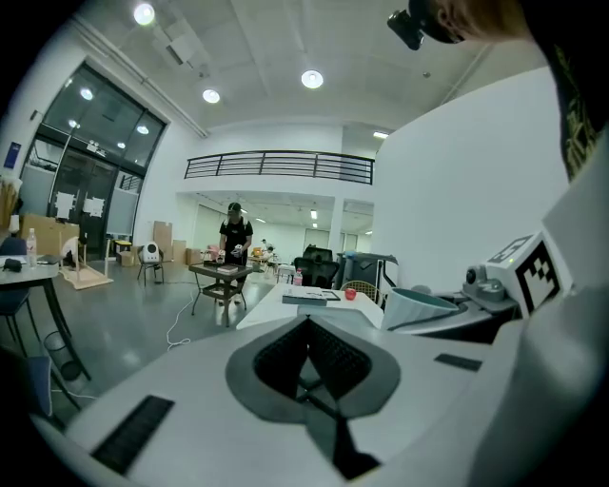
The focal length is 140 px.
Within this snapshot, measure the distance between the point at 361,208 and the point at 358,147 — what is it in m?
2.017

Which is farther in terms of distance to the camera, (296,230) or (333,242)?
(296,230)

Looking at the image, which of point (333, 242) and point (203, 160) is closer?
point (333, 242)

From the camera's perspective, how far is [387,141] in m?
2.456

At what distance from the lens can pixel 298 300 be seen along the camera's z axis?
29.27 inches

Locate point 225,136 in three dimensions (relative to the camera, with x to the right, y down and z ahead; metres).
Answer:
(-2.702, -3.722, 3.889)

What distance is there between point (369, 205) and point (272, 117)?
3.988 meters

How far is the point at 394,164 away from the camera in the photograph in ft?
7.279

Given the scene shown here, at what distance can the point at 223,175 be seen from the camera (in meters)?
3.669

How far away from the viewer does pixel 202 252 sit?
5.234 meters

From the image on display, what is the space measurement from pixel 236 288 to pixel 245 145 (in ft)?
14.030

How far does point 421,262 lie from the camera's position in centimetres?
140.0

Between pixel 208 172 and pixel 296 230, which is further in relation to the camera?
pixel 296 230

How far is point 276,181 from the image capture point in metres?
3.472

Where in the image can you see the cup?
[419,307]

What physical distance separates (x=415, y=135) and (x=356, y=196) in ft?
6.031

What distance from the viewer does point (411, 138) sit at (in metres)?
1.595

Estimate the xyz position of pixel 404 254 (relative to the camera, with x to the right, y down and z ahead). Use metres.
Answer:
(1.375, 0.130, 1.762)
